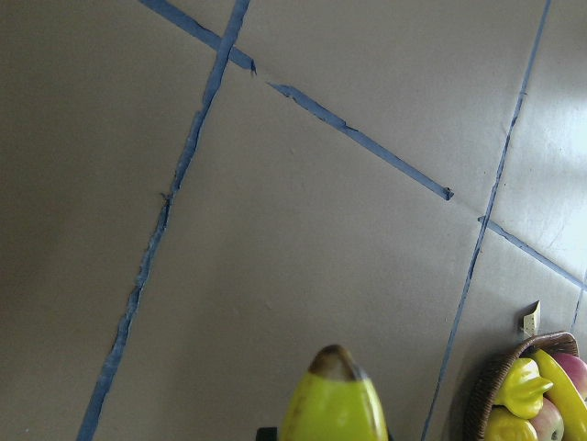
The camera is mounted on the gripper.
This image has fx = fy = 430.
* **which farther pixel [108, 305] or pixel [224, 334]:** Pixel [224, 334]
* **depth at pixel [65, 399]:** 258 mm
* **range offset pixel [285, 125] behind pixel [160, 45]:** 65 mm
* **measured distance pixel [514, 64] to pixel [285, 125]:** 363 mm
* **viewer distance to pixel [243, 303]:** 330 mm
